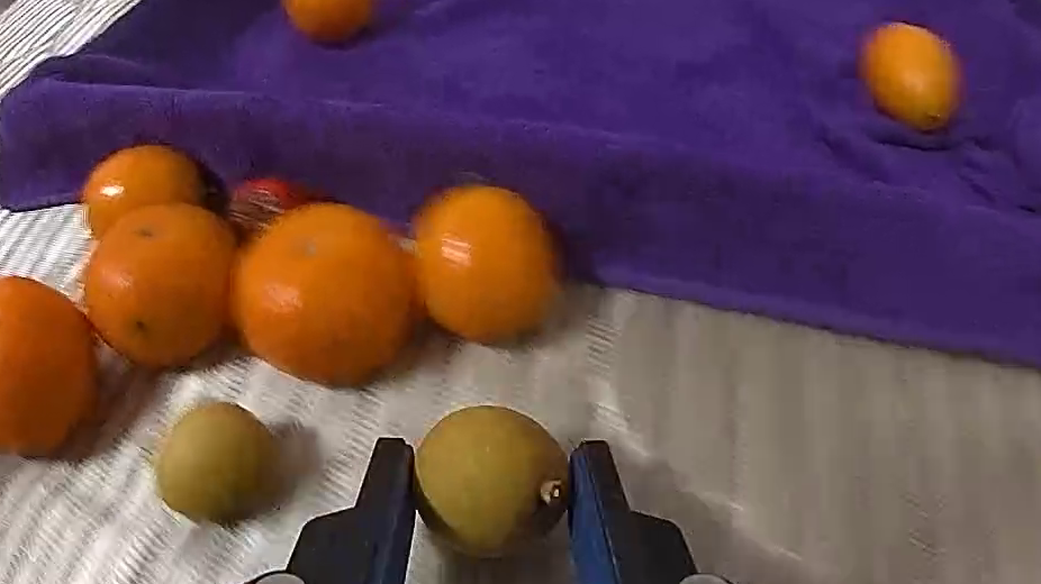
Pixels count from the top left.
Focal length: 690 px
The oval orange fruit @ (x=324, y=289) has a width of 3.9 centimeters.
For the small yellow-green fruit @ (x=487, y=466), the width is 2.3 centimeters.
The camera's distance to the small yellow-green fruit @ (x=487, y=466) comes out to 10.4 centimeters.
